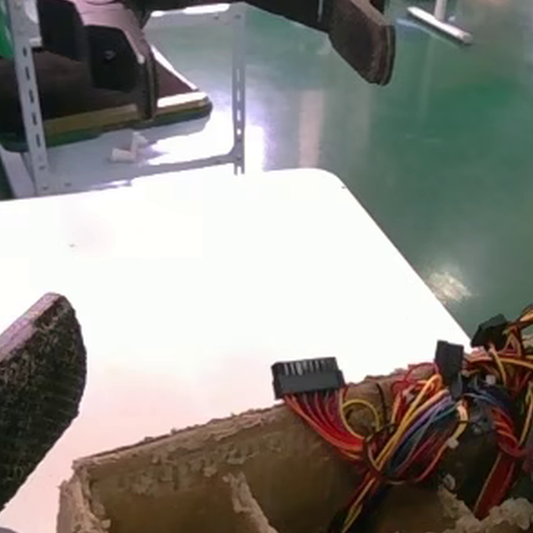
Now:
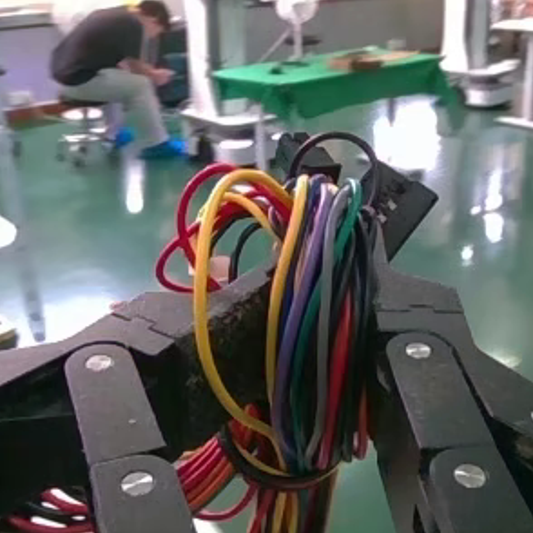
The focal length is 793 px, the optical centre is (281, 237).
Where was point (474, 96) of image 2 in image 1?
out of view
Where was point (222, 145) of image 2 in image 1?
out of view
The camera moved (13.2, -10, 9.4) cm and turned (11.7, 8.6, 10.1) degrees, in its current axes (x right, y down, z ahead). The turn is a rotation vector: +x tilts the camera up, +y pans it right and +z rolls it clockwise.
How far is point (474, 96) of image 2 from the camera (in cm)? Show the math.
Match in image 1: out of view, so can't triangulate
Depth by eye ≈ 598.6 cm
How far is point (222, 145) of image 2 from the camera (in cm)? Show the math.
Match in image 1: out of view, so can't triangulate
Depth by eye ≈ 435.5 cm
